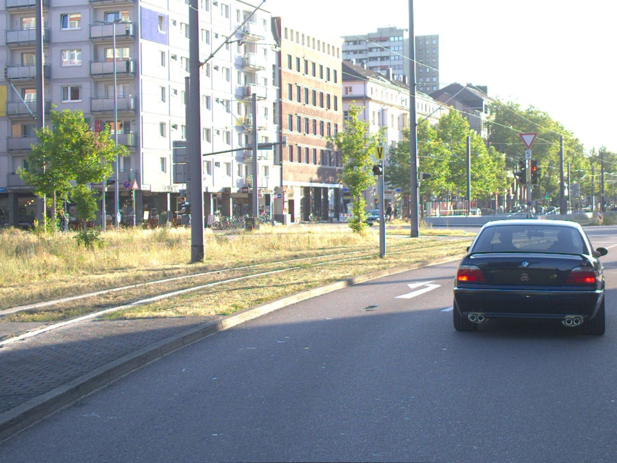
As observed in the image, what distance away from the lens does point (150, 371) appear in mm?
12249

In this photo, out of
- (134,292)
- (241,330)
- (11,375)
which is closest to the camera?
(11,375)

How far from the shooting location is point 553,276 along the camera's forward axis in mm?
14845

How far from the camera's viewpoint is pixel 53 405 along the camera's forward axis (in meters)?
9.66

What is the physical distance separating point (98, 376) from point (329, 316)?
7938 millimetres

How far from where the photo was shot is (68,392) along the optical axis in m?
10.2

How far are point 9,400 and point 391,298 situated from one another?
1335cm

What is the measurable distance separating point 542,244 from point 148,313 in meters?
6.36

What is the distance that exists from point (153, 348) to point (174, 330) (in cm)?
222

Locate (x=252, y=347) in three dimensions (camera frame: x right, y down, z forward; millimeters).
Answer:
(-622, 1285, 14750)

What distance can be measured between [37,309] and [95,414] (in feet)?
35.4

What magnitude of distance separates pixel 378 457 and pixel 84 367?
4.58 m

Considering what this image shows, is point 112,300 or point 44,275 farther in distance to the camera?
point 44,275

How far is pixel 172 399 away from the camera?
1072cm

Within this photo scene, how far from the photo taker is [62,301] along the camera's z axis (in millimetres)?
21923

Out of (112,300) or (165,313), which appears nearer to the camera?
(165,313)

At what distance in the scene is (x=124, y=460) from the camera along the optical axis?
8.14 metres

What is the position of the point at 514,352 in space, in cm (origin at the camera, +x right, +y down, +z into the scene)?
(226, 132, 1450)

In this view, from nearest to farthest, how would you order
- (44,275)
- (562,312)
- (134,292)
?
(562,312), (134,292), (44,275)

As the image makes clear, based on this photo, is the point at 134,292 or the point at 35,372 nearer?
the point at 35,372

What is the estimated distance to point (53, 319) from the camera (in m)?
18.3

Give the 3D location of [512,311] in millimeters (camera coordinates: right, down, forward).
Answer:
(2324, 901, 15029)

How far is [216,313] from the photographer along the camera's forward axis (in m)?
18.0
